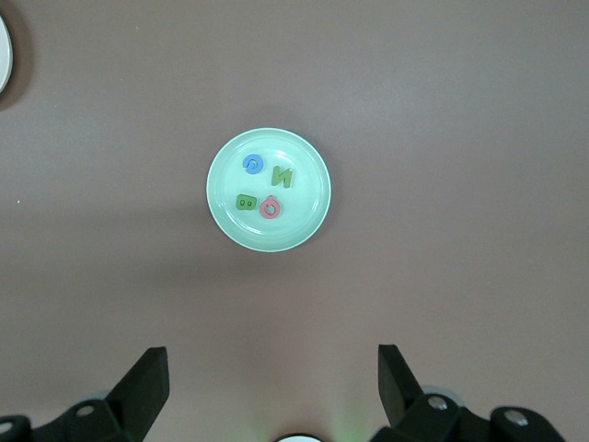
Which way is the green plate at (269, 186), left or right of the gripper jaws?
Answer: left
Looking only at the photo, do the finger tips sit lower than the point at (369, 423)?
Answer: no
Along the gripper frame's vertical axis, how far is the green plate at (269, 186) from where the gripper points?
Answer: 6.9 cm up
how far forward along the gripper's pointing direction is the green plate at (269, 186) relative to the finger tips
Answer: 43.4 cm
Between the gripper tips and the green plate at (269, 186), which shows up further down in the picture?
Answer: the gripper tips
